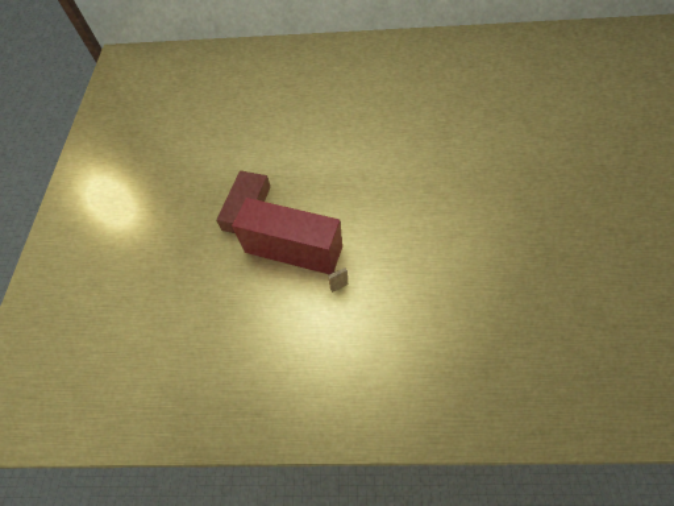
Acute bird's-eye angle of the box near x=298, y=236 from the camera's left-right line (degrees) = 18
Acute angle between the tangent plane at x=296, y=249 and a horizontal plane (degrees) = 90
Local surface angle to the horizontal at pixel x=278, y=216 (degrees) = 0
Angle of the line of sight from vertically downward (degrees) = 30
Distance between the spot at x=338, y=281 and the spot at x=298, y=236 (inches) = 4
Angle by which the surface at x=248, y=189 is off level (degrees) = 0
